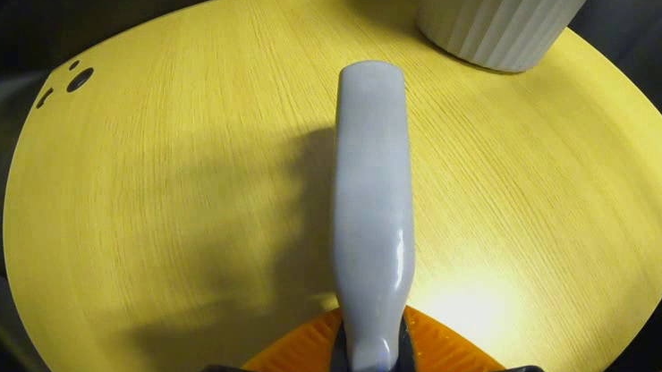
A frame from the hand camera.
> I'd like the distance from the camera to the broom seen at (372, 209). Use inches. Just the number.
4.4
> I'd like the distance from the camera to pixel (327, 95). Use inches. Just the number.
9.9
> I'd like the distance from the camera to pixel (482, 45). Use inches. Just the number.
9.9
